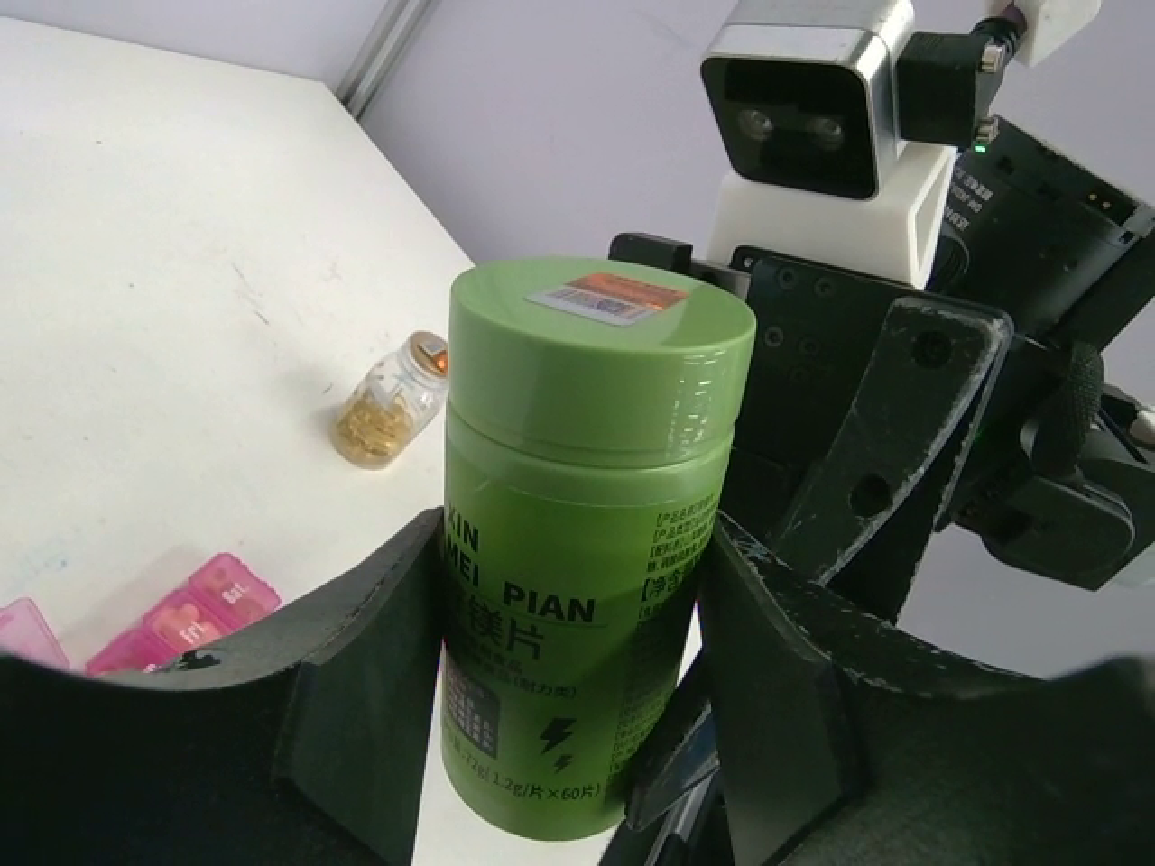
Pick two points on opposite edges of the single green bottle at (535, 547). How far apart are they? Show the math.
Actual size ≈ 4.3 cm
Edge pixels: (444, 545), (700, 553)
Apparent size = sqrt((700 - 444)^2 + (553 - 545)^2) = 256 px
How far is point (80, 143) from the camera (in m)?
0.475
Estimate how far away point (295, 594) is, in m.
0.385
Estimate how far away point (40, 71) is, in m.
0.492
